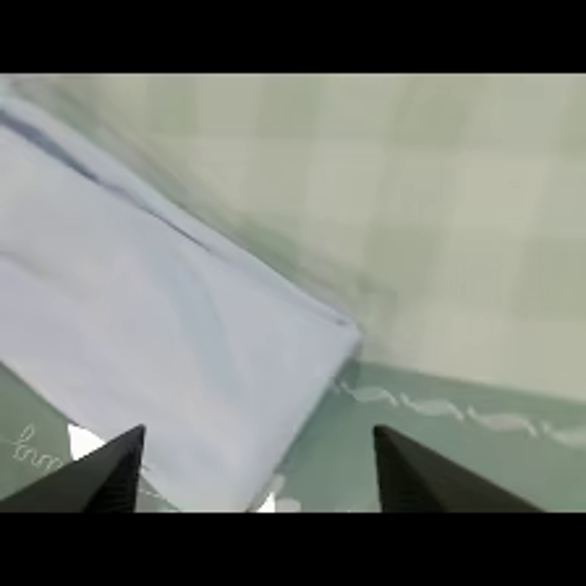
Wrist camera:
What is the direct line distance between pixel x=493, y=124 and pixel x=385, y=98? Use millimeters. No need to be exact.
54 mm.
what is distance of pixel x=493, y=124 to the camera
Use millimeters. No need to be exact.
280 mm.
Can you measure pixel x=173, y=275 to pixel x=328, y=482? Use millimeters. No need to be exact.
163 mm.
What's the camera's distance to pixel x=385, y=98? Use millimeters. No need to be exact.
302 mm.
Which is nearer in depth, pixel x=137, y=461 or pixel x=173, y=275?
Pixel x=137, y=461.
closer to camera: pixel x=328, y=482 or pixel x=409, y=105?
Pixel x=409, y=105.
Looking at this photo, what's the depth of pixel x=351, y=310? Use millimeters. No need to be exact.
339 mm.
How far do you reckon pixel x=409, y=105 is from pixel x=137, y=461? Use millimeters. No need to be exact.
219 mm.
